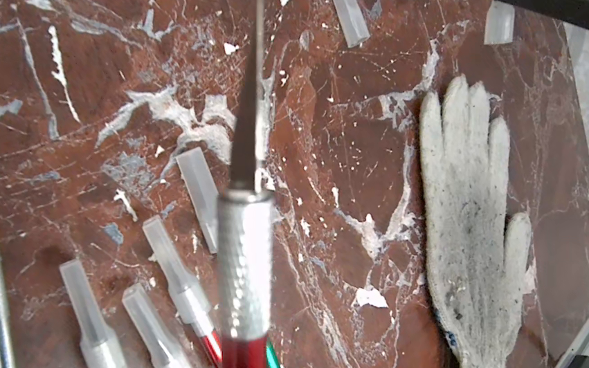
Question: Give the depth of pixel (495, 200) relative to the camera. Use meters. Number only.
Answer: 0.370

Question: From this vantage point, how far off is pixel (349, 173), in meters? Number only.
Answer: 0.265

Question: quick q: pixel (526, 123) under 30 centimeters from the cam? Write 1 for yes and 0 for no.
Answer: 0

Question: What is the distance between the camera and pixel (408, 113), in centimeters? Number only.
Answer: 31.4

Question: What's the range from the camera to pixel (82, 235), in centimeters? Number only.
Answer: 15.7

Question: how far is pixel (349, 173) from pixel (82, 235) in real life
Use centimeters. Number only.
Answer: 15.2

